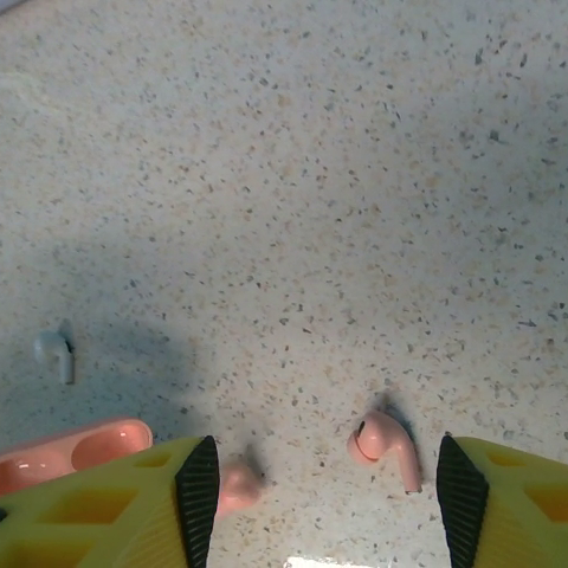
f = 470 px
Which direction word would mislead someone about where the white earbud near column 51, row 346 is relative to the pink earbud near column 238, row 491, right or left?
a: right
b: left
a
Imagine looking back at the camera from the far side of the scene. Would the white earbud near column 51, row 346 be on your right or left compared to the pink earbud near column 238, row 491?
a: right
b: left
a
Which of the pink earbud near column 238, row 491 or the white earbud near column 51, row 346 survives longer if the picture is cropped upward from its bottom?
a: the white earbud
b: the pink earbud
a
